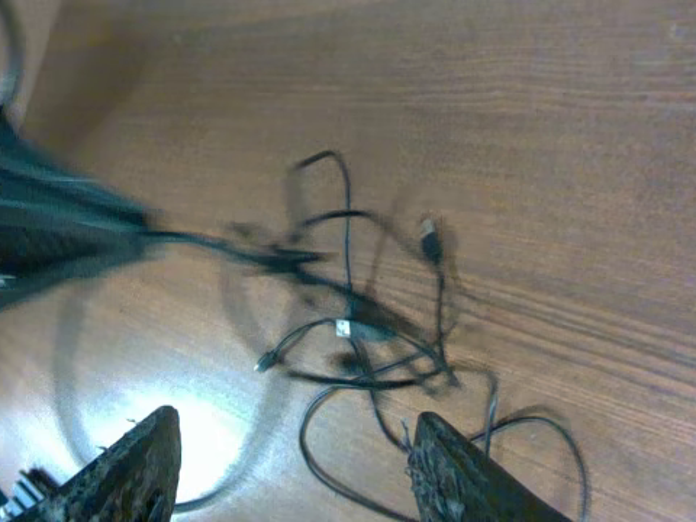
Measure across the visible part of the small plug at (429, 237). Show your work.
Physical size ≈ 4.0 cm
Endpoints: (425, 218), (437, 266)
Size in the image = sqrt((437 - 425)^2 + (266 - 218)^2) = 49 px
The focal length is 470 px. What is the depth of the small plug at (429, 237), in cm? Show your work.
Distance from the camera = focal length * physical size / size in the image = 470 * 4.0 / 49 = 38.4 cm
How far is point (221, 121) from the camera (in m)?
0.534
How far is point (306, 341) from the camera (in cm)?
41.0
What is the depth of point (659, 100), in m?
0.299
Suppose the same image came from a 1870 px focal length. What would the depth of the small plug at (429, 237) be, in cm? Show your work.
Distance from the camera = focal length * physical size / size in the image = 1870 * 4.0 / 49 = 152.7 cm
